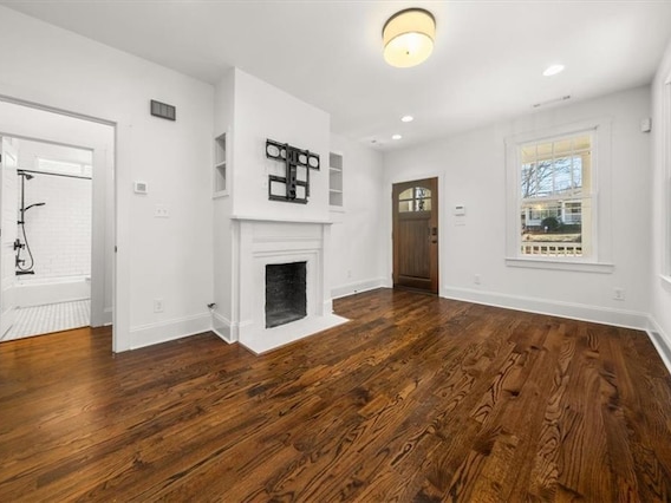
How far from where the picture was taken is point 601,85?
10.3 feet

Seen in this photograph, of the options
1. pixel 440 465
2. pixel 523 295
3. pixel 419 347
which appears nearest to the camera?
pixel 440 465

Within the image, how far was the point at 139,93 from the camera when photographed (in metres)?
2.66

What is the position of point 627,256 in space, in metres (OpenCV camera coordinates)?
(3.37, 0.06, 3.28)

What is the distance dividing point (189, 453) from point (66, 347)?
7.28 feet

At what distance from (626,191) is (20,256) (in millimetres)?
8962

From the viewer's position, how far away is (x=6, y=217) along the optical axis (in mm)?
3128

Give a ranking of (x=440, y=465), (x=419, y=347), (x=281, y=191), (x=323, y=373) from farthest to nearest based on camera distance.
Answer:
(x=281, y=191)
(x=419, y=347)
(x=323, y=373)
(x=440, y=465)

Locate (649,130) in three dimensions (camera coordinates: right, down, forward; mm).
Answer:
(3402, -1316, 3088)

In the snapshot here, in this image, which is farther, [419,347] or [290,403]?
[419,347]

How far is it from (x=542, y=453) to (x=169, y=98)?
3.97m

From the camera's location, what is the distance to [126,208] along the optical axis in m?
2.58

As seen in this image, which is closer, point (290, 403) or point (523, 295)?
point (290, 403)

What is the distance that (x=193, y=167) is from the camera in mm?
2975

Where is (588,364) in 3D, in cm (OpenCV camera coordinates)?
(205, 91, 229)

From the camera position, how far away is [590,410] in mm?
1697

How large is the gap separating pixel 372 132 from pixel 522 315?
135 inches

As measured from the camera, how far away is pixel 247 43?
2.44 meters

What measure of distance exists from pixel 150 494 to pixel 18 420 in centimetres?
114

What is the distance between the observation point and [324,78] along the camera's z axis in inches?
118

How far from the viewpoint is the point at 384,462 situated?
1.31 metres

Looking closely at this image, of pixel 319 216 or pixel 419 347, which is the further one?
pixel 319 216

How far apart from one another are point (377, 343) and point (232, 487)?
1.79 metres
